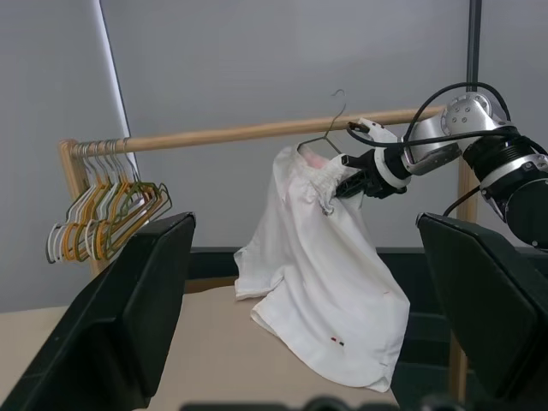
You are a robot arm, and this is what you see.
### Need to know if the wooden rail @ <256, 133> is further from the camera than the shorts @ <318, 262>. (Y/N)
Y

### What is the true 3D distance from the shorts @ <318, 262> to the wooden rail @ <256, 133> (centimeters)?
27.3cm

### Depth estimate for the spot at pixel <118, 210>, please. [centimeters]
63.5cm

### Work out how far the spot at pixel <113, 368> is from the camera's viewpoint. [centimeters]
6.4cm

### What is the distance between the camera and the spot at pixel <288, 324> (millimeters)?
531mm

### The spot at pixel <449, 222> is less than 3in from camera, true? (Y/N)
N

